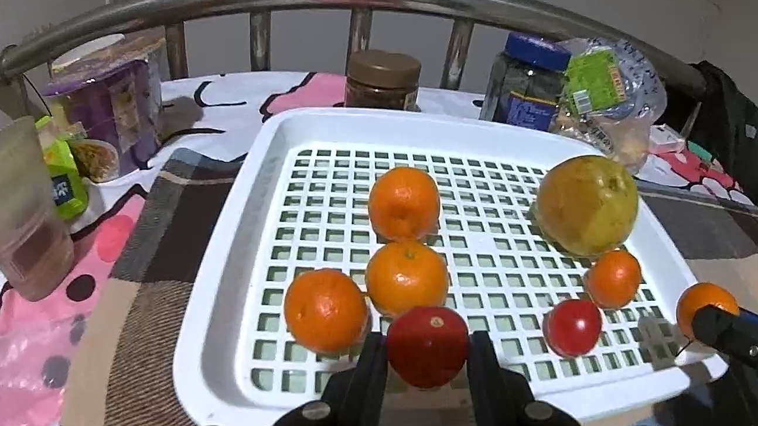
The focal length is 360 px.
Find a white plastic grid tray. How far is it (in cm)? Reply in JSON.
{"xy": [292, 215], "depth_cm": 22.5}
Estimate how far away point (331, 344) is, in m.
0.145
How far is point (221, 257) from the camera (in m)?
0.159
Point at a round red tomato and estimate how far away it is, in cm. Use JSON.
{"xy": [426, 342], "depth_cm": 11.1}
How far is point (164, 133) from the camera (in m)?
0.286
